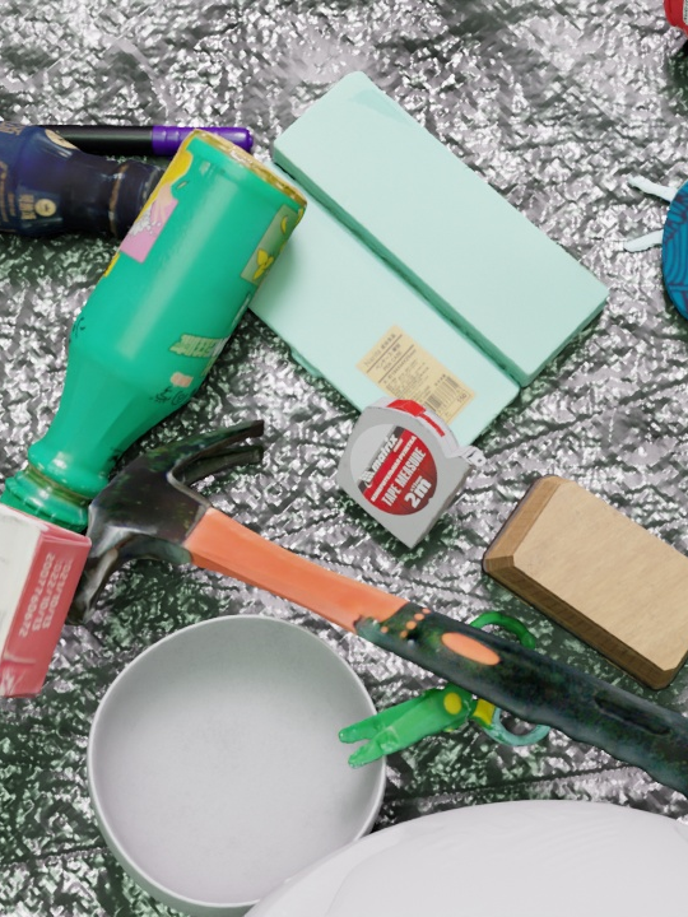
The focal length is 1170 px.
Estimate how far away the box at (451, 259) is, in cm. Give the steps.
Endpoints: (272, 143), (539, 374)
Real size ≈ 18.4 cm
Size in the image = √((539 − 272)² + (374 − 143)²) = 353 px
Depth = focal length × real size ÷ size in the image = 1170 × 18.4 ÷ 353 = 61.0 cm
